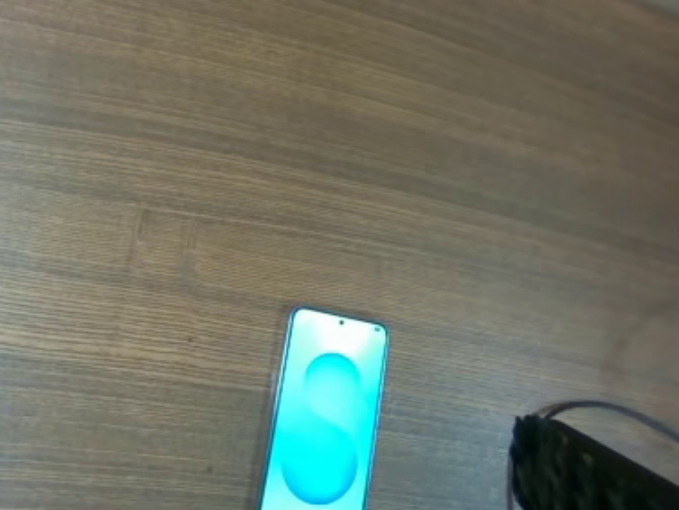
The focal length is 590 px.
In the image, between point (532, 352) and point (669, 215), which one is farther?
point (669, 215)

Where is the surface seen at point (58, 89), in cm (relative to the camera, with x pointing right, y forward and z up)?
(-18.2, 35.3, 10.7)

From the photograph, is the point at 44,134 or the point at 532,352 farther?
the point at 532,352

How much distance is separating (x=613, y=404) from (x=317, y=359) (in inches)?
9.73

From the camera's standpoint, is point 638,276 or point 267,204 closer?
point 267,204

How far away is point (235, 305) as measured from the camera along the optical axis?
0.377 metres

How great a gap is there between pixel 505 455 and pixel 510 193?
19.5 cm

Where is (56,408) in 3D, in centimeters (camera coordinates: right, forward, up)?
(-16.6, 32.5, -9.1)

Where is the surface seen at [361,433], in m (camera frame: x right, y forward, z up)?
(0.012, 0.387, -0.116)

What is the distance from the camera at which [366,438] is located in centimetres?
38.8

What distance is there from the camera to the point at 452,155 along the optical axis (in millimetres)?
463

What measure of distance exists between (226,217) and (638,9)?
440 mm

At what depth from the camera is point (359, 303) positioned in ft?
1.352

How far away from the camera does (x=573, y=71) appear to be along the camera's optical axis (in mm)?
525

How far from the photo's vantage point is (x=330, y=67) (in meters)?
0.433

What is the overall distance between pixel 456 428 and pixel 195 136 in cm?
27.2

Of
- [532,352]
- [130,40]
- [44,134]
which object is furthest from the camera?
[532,352]

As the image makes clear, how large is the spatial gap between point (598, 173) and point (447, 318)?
0.635 feet

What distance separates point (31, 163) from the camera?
0.339m

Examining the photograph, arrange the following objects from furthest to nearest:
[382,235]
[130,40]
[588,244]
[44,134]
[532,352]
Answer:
1. [588,244]
2. [532,352]
3. [382,235]
4. [130,40]
5. [44,134]

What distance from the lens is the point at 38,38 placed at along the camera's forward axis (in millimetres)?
352

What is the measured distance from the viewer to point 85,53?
1.192 feet

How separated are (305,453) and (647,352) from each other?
0.300 meters
